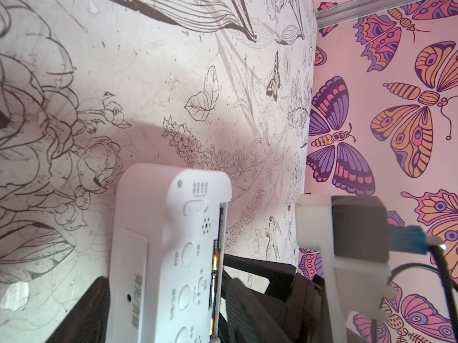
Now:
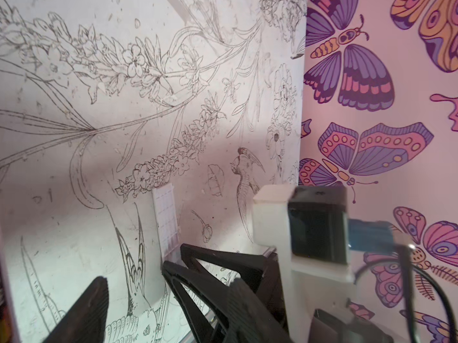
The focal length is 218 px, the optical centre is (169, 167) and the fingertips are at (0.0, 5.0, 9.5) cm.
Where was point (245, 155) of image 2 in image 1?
[272, 222]
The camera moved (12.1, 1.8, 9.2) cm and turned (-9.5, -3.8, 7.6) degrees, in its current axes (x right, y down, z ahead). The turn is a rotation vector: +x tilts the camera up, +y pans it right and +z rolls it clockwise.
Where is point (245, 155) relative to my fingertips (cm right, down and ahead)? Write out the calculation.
Match in image 1: (272, 222)
Lens distortion: small
Corrected for the turn = (272, 222) rotated by (9.5, 3.8, -7.6) degrees = (292, 171)
Disparity in x = 292 - 245 = 47 px
Pixels from centre = 292 - 169 = 123 px
Depth = (focal length · move right - pixels from centre · move ahead) / disparity = (218 · 12.1 - 123 · 9.2) / 47 = (2637.8 - 1131.6) / 47 = 1506.2 / 47 = 32.0 cm
Right of the camera = (x - centre x) · depth / focal length = (245 - 169) · 32.0 / 218 = 11.2 cm
Down from the camera = (y - centre y) · depth / focal length = (155 - 167) · 32.0 / 218 = -1.8 cm
Offset = (right, down, depth) - fingertips = (11.2, -1.8, 32.0) - (0.0, 5.0, 9.5) = (11.2, -6.8, 22.5) cm
If I closed now, would that point be between the fingertips? no
